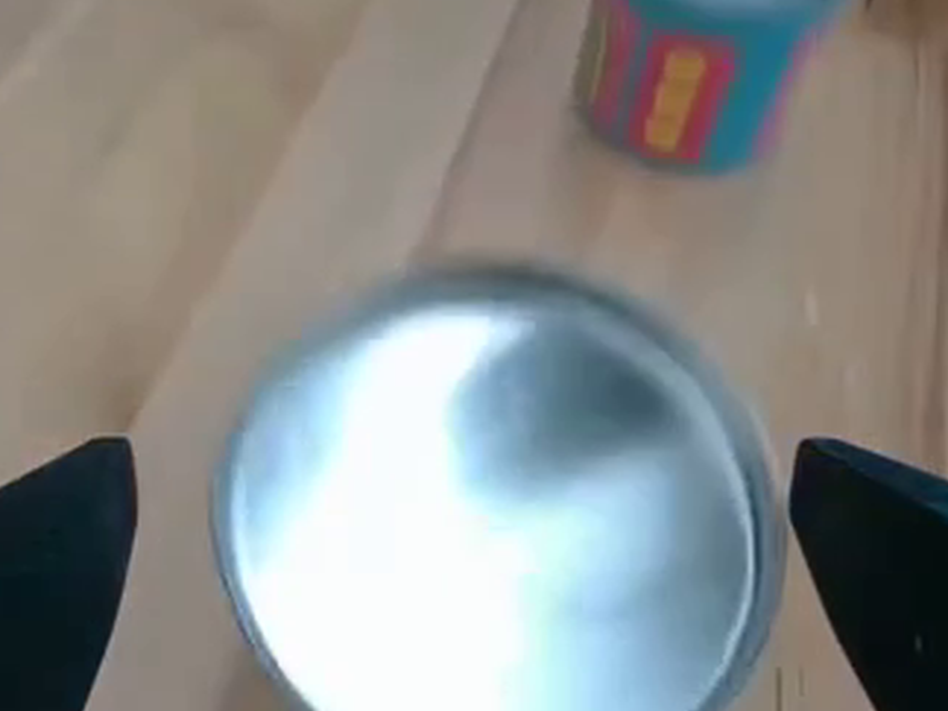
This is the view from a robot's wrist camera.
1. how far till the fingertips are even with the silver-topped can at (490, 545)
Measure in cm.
0.5 centimeters
